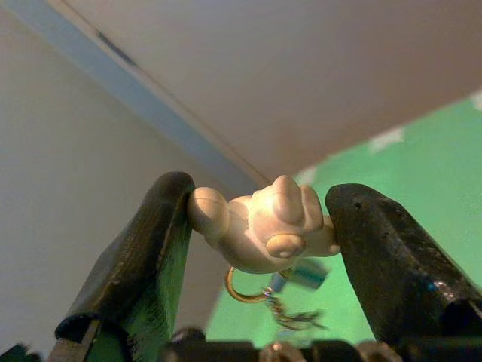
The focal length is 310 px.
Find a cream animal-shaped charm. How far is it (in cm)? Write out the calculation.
Position in the image: (259, 222)
Endpoints: (201, 234), (329, 217)
Apparent span = sqrt((329 - 201)^2 + (234 - 217)^2) = 129 px
True span: about 4.1 cm
Distance from the camera = focal length * true span / apparent span = 310 * 4.1 / 129 = 9.9 cm
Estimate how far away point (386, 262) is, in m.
0.066
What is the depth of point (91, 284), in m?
0.058
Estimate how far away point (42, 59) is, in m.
0.825
